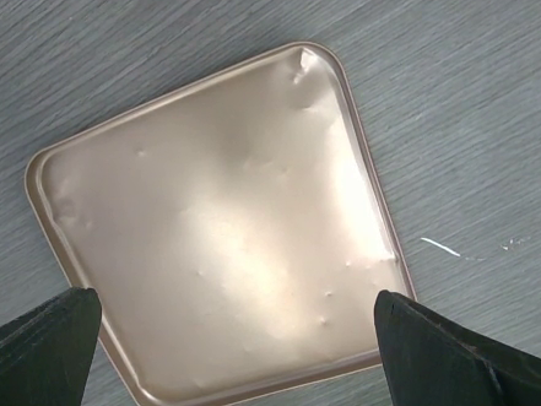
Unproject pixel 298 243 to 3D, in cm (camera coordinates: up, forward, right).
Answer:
(-2.3, 27.4, 1.6)

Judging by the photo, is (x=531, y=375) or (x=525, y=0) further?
(x=525, y=0)

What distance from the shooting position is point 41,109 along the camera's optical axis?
0.264m

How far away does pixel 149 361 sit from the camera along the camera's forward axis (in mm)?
300

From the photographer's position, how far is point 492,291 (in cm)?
27.5

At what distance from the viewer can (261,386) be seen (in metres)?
0.300

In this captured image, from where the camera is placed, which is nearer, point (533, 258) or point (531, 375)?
point (531, 375)

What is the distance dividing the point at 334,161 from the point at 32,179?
0.171m

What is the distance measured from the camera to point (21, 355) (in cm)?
9.2

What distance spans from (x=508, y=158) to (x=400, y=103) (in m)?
0.063

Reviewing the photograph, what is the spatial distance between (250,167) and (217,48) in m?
0.063

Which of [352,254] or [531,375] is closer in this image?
[531,375]

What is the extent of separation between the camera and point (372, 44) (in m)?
0.246

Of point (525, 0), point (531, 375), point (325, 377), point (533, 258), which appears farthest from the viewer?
point (325, 377)

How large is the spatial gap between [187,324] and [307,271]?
82 mm

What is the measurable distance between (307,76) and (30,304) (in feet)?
0.722

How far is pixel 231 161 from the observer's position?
265mm

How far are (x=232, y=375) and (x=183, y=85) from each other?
17.9cm

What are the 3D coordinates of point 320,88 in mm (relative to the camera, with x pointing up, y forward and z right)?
(58, 252, 25)

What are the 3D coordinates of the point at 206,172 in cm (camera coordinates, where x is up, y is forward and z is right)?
(1.7, 26.7, -3.5)

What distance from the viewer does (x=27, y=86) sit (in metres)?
0.261

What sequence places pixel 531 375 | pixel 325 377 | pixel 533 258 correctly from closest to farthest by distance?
1. pixel 531 375
2. pixel 533 258
3. pixel 325 377

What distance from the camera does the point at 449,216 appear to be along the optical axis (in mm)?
266
